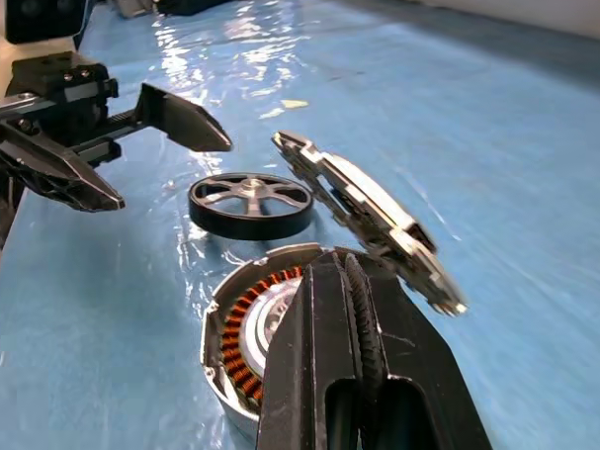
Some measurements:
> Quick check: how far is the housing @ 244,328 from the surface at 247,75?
43.0 cm
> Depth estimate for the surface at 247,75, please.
52.0 cm
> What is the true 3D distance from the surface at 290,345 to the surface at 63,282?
23.5 cm
